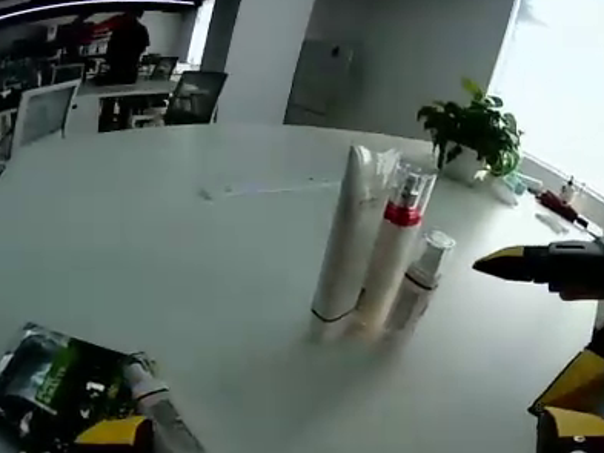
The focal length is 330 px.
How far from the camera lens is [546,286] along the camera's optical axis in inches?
18.58

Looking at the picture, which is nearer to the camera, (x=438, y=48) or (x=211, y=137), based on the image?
(x=211, y=137)

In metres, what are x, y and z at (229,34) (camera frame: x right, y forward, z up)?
(-0.673, 2.422, 1.675)

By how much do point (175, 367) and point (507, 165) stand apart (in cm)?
116.5

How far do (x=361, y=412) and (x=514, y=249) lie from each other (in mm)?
188

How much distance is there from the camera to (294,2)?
2.485 metres

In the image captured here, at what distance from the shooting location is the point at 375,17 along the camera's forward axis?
284.4 centimetres

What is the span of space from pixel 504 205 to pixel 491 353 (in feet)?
2.618

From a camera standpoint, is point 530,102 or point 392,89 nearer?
point 530,102

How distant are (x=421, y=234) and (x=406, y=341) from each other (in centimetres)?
28.6

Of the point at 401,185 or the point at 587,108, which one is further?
the point at 587,108

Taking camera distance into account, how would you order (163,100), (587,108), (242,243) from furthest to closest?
(163,100) → (587,108) → (242,243)

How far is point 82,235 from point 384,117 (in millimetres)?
3004

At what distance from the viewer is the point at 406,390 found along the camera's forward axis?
0.247 metres

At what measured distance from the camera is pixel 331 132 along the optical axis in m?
1.275

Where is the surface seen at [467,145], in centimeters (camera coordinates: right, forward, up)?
(54.2, 96.4, 29.0)

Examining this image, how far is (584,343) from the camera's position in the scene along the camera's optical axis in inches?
13.02

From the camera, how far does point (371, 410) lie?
22.6cm

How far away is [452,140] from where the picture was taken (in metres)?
0.984

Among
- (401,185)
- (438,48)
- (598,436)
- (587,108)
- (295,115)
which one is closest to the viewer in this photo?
(598,436)

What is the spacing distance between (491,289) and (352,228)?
330mm

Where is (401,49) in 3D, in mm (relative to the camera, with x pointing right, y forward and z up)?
(881, 2686, 1733)

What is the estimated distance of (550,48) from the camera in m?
1.679
